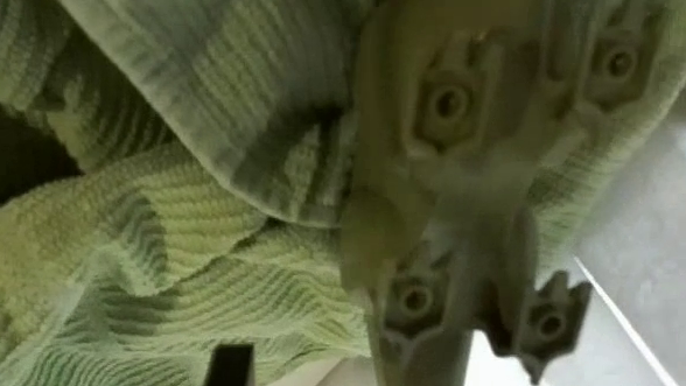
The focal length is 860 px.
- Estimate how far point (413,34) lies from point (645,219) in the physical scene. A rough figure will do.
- 13 cm.
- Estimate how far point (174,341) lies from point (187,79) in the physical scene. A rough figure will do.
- 11 cm.
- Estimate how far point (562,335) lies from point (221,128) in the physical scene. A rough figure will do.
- 9 cm.
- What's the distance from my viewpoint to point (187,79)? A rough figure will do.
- 16 cm.
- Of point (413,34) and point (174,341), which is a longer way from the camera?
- Point (174,341).
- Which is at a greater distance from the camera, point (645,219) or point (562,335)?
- Point (645,219).
